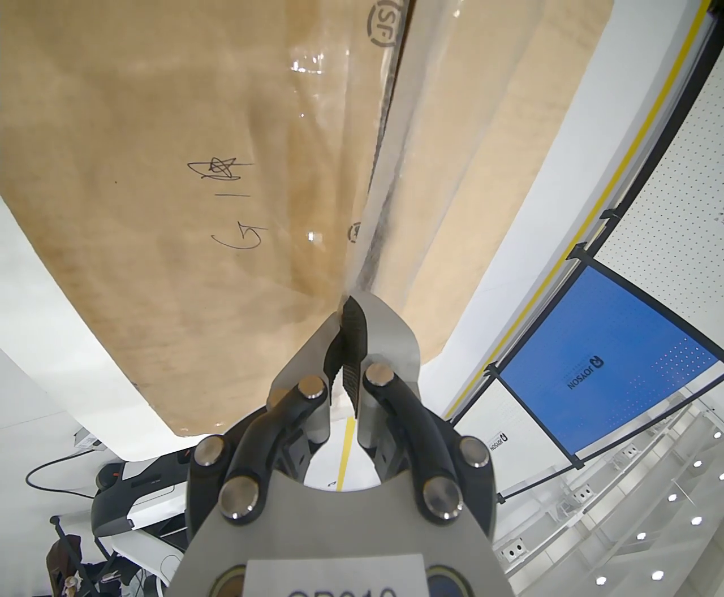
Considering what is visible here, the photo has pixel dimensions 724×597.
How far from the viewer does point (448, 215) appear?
0.139m

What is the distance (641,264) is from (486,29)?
91.17 inches

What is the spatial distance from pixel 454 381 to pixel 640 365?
1467 mm

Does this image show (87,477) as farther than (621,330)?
No

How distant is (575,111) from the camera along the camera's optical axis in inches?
42.99

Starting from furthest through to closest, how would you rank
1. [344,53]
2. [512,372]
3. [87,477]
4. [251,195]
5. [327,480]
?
[327,480], [512,372], [87,477], [251,195], [344,53]

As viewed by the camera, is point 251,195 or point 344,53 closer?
point 344,53

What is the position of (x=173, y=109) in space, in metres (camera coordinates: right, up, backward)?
(-0.053, 0.056, -0.076)

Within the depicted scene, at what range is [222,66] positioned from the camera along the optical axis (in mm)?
73

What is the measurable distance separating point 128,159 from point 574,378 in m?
2.799

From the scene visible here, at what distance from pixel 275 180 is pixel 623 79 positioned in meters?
1.860

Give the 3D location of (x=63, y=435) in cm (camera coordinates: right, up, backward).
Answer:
(-117.3, -54.5, -103.4)

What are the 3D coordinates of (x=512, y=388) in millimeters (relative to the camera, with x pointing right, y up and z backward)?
(1589, -887, -2688)

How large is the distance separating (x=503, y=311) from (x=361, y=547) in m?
2.396

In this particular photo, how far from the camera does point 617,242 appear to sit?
167.4cm

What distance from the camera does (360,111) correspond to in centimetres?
8.7

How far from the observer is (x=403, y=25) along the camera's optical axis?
7.3 cm

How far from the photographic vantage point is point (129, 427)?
0.400m

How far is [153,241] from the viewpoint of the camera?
99 mm

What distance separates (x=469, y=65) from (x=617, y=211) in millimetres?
2341

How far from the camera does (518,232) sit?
152.0 centimetres

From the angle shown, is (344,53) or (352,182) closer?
(344,53)

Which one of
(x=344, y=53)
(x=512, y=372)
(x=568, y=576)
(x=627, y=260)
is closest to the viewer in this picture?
(x=344, y=53)
